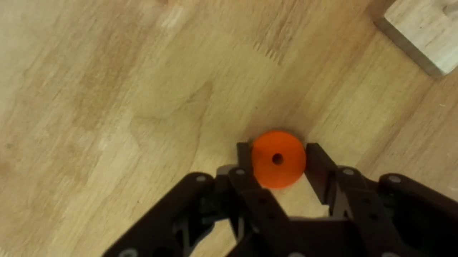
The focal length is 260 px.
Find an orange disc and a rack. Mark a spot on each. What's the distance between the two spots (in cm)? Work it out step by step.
Orange disc: pixel (277, 177), depth ≈ 15.9 cm
Rack: pixel (422, 28), depth ≈ 15.6 cm
Offset across the image ≈ 12.3 cm
Depth offset = 15.9 - 15.6 = 0.3 cm
Straight-line distance = sqrt(offset across the image^2 + depth offset^2) = sqrt(12.3^2 + 0.3^2) = 12.3 cm
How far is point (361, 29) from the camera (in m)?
0.169
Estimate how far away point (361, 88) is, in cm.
17.2
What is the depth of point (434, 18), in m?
0.156
